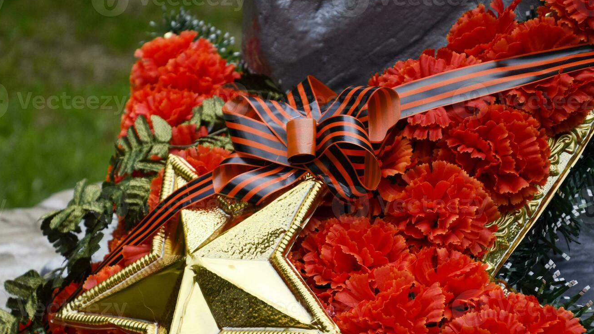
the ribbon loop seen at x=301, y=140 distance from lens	620mm
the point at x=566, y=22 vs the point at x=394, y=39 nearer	the point at x=566, y=22
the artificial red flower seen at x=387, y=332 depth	545mm
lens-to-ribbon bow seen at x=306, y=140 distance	620mm
